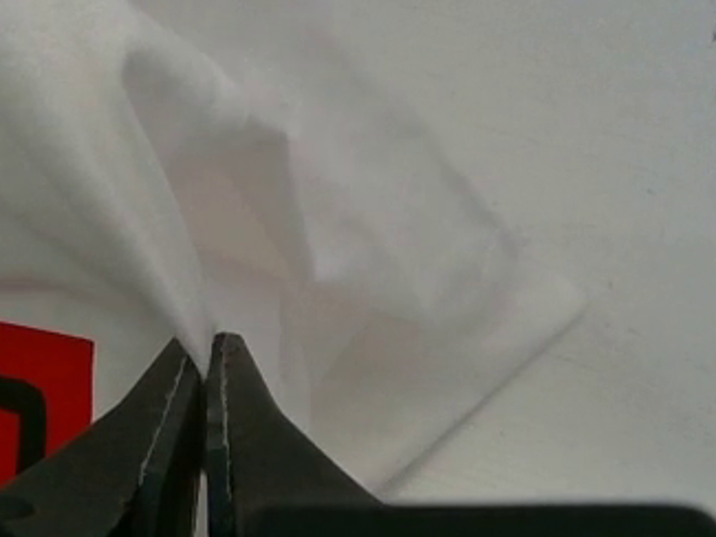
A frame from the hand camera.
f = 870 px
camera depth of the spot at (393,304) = 0.35 m.
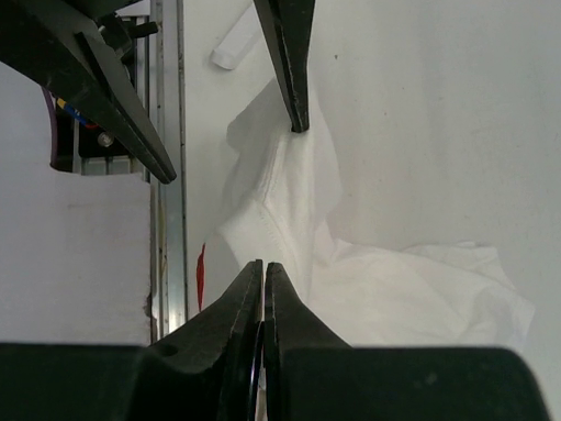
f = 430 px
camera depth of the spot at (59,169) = 0.54 m.
